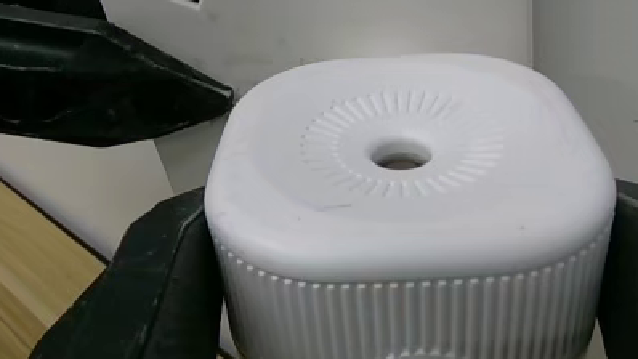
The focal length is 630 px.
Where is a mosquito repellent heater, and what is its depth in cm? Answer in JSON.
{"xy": [411, 231], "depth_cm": 7.1}
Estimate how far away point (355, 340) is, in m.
0.073
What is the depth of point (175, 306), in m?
0.070
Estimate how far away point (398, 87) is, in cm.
10.5
